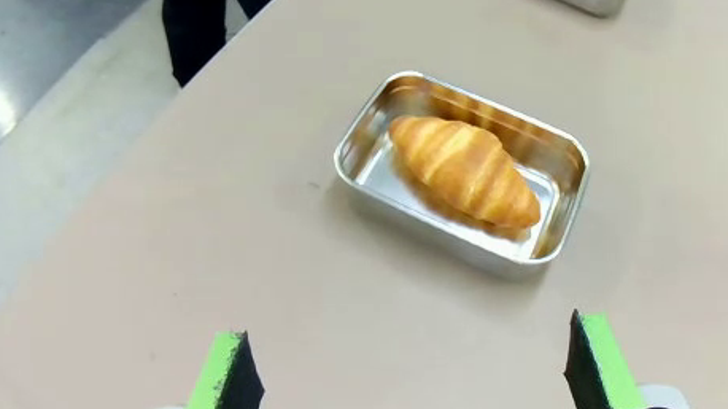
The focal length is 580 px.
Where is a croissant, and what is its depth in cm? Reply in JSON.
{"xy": [464, 166], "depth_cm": 45.5}
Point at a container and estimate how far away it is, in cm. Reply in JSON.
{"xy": [552, 163], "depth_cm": 48.2}
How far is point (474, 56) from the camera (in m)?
0.578
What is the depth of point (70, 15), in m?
1.858
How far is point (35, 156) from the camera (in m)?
1.530
